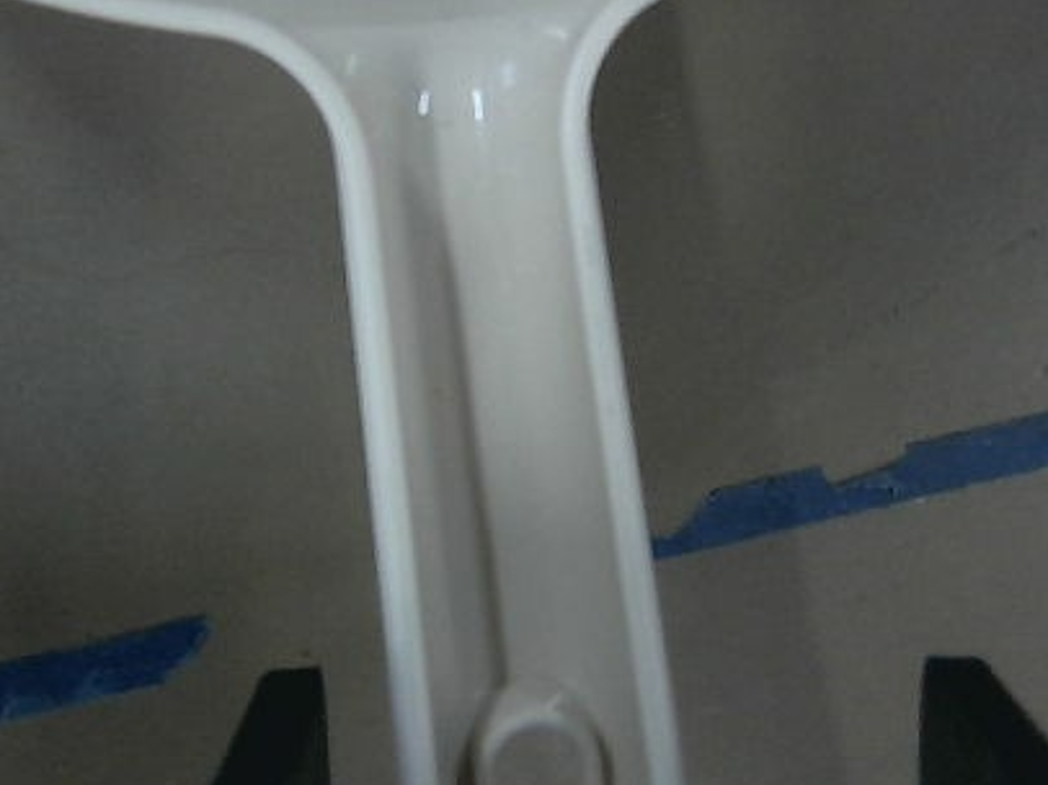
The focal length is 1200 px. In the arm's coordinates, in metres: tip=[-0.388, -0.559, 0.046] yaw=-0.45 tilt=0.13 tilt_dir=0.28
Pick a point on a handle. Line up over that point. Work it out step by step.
Handle: at (535, 726)
Where the gripper would land: (616, 715)
Gap right in the picture: about -0.014 m
Gap up in the picture: about 0.010 m
Picture right, in the arm's axes = (cos(yaw), sin(yaw)) = (cos(-0.45), sin(-0.45)) = (0.900, -0.435)
Picture up, in the arm's axes = (-sin(yaw), cos(yaw)) = (0.435, 0.900)
Move = gap right * picture right + gap up * picture up = -0.014 * (0.900, -0.435) + 0.010 * (0.435, 0.900) = (-0.008, 0.015) m
New position = tip + move = (-0.388, -0.559) + (-0.008, 0.015) = (-0.396, -0.544) m
Length of the move = sqrt((-0.008)^2 + 0.015^2) = 0.017 m
Lined up before the move (within 0.02 m)? 0.017 < 0.02, so yes
